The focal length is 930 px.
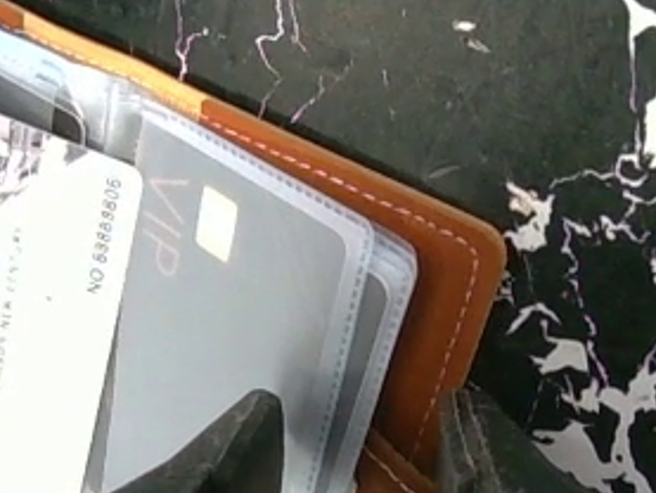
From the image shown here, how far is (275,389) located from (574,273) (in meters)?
0.054

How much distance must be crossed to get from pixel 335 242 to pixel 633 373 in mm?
49

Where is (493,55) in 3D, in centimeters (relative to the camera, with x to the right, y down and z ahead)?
(2.3, -2.7, 13.2)

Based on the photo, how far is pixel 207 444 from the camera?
11.7cm

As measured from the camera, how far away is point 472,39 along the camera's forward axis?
13.3 centimetres

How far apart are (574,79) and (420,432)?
0.061 meters

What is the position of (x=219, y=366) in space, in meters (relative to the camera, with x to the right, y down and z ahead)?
(-0.019, 0.021, 0.165)

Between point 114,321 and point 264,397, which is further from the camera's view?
point 114,321

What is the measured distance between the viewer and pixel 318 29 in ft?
0.484

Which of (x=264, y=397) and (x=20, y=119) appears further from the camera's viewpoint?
(x=20, y=119)

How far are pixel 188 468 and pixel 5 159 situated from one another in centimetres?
8.9

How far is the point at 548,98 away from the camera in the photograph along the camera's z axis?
12.9cm

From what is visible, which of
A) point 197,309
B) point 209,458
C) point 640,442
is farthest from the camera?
point 197,309

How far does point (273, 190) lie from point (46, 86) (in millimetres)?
50

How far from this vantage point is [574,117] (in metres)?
0.127

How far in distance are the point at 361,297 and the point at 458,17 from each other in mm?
43

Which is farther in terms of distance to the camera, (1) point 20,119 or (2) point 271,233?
(1) point 20,119

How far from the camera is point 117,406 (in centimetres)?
18.7

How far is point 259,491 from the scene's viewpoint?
0.118 m

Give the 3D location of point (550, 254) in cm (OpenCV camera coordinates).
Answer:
(3.3, 0.1, 13.5)

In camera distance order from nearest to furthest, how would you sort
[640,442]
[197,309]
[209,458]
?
[209,458]
[640,442]
[197,309]

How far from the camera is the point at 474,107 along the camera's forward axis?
135mm

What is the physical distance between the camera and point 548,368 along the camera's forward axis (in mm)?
140
